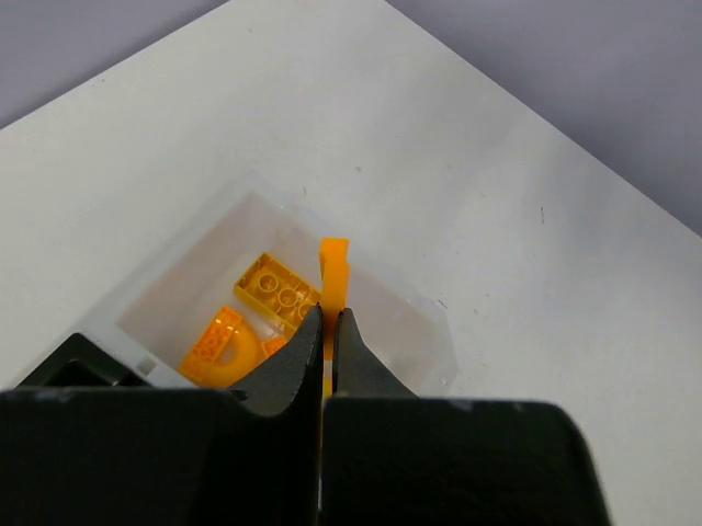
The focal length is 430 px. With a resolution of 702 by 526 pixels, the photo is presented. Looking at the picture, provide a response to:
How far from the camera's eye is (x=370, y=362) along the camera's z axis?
3.78 inches

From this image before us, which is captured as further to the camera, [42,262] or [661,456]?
[661,456]

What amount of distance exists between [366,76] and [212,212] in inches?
10.07

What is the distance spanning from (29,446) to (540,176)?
0.457 meters

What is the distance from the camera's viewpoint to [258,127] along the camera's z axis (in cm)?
35.6

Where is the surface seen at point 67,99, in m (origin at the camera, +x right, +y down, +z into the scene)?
(-0.212, -0.125, 0.319)

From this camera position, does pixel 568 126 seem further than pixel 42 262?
Yes

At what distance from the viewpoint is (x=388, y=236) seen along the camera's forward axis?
0.347m

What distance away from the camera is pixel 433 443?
3.2 cm

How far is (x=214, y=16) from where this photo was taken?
392 millimetres

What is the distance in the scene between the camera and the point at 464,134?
1.371ft

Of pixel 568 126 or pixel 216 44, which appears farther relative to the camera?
pixel 568 126

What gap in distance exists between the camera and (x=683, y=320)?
0.400 meters

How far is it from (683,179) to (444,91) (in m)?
0.283

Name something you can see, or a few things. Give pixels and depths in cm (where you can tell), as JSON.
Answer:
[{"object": "clear white bin", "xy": [439, 329]}, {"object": "thin orange-yellow lego", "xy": [332, 269], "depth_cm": 14.4}]

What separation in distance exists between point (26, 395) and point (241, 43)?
1.377 ft

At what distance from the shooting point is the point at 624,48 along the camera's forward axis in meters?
0.412

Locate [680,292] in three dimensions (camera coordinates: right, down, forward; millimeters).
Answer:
(323, 26, 414)
